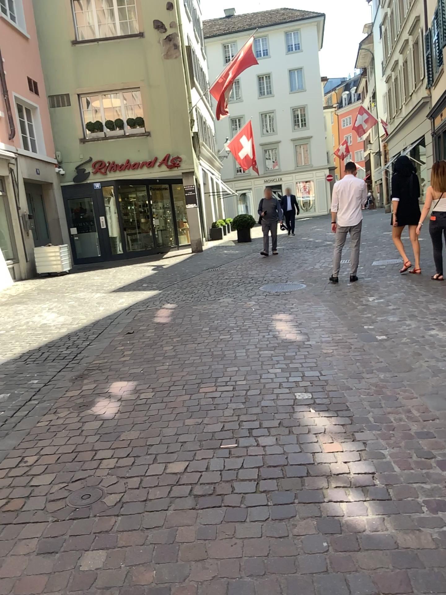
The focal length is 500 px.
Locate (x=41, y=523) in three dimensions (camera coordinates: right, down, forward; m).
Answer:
(-0.80, 1.00, 2.19)

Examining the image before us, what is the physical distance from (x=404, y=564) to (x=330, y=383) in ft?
5.96

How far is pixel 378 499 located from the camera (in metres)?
2.11

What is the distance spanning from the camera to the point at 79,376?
4.22 meters

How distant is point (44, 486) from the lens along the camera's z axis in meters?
2.51

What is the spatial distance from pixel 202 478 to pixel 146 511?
32cm

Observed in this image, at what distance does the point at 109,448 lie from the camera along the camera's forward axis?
2830 mm

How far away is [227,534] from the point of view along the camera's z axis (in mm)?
1964

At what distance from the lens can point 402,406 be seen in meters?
3.05

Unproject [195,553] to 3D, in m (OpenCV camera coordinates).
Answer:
(-0.11, 0.97, 1.88)

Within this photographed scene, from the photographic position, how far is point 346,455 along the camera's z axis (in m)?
2.49

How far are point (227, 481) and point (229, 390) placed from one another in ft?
3.95

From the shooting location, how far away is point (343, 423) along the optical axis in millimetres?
2861

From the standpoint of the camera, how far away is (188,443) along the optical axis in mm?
2779

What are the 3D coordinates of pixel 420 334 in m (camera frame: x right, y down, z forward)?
(1.79, 0.35, 4.53)

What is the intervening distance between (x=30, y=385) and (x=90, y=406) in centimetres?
90

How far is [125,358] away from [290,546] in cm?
301
